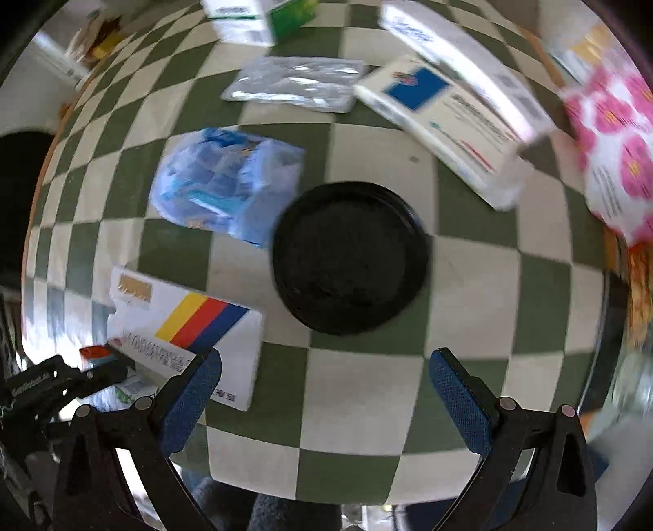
<question>The black round lid is the target. Which way does the crumpled blue plastic bag located at (x=229, y=179) have to move in the image to reach it, right or left?</question>
<answer>right</answer>
<question>Is the black round lid less wide than 9 cm?</question>
<answer>no</answer>
